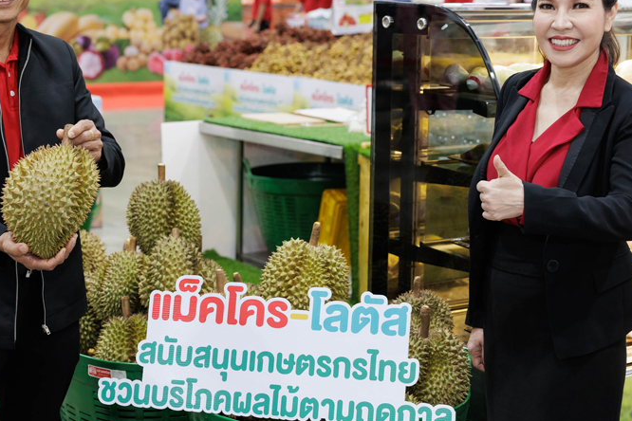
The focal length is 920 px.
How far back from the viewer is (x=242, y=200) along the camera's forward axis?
531cm

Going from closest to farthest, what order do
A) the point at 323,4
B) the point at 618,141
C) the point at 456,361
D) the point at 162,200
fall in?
1. the point at 618,141
2. the point at 456,361
3. the point at 162,200
4. the point at 323,4

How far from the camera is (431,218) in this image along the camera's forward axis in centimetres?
302

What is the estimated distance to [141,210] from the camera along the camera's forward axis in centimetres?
292

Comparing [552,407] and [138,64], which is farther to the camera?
[138,64]

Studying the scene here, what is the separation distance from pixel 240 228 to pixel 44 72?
10.7 feet

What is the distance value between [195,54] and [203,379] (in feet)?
19.8

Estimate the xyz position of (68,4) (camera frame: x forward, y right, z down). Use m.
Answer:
(13.43, -3.64, -3.04)

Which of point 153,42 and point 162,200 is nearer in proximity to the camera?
point 162,200

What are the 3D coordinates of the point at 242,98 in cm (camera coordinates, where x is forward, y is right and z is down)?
(692, -56, -85)

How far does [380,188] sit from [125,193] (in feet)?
15.6

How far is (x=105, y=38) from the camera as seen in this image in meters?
13.9

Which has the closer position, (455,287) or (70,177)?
(70,177)

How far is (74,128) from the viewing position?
198cm

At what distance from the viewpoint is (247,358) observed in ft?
6.99

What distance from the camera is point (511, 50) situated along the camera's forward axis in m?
2.70

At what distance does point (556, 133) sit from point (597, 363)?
49cm

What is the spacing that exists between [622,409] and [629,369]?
0.37 ft

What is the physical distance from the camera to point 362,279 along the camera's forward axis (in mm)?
4169

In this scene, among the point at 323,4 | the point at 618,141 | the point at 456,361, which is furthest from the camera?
the point at 323,4

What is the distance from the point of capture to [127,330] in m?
2.56

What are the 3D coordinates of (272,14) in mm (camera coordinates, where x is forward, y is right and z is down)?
(16766, -792, -3594)

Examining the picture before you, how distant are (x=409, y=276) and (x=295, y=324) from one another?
102 centimetres
